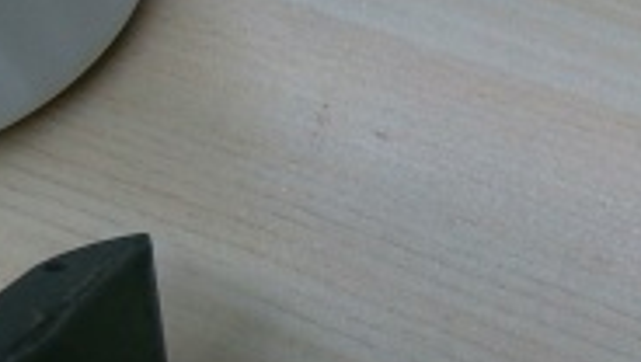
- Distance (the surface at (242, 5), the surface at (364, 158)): 4 cm
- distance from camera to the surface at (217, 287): 11 cm
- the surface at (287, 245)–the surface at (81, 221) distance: 3 cm
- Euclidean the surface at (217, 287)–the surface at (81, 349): 4 cm
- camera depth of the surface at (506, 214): 11 cm
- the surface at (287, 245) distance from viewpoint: 11 cm
